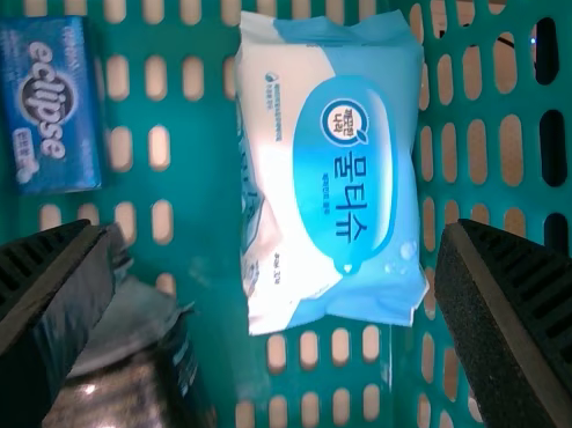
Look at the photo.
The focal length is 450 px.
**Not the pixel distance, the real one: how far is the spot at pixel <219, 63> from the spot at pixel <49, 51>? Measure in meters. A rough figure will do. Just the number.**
0.08

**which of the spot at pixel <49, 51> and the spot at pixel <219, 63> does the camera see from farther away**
spot at pixel <219, 63>

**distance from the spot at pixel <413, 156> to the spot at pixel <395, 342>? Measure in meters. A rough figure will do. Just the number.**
0.11

